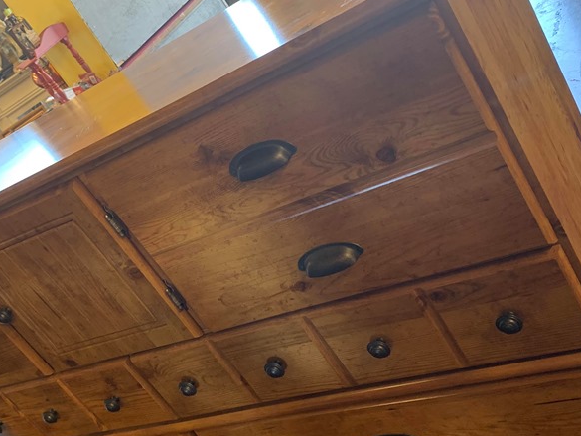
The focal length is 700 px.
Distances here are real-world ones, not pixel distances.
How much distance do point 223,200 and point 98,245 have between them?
0.28 meters

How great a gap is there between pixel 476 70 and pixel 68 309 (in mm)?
907

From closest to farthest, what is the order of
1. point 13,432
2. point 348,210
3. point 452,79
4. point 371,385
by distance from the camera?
point 452,79 < point 348,210 < point 371,385 < point 13,432

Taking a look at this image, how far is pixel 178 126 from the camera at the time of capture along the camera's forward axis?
1038 mm

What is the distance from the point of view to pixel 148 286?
1247 mm

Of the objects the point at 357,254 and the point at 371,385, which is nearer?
the point at 357,254

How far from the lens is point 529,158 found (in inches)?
37.6

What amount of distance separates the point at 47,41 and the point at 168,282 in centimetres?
206

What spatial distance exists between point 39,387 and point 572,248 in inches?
46.9

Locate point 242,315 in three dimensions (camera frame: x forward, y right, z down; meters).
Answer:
(1.24, -0.09, 0.17)

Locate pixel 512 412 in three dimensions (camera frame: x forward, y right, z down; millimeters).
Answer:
(1192, 375, 329)

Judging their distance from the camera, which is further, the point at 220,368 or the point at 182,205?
the point at 220,368

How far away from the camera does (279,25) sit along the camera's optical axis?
1.06 m

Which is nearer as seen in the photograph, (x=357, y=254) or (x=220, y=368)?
(x=357, y=254)

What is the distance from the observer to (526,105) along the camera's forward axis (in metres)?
1.07

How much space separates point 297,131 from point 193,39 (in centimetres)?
59

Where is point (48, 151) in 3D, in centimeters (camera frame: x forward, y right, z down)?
(126, -45, -12)

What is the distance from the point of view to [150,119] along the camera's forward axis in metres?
1.02

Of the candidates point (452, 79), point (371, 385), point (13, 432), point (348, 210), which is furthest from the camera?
point (13, 432)

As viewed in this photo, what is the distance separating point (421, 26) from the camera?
86 cm

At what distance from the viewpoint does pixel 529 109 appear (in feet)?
3.53

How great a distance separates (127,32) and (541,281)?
8.68 ft

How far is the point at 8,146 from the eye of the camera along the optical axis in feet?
5.37
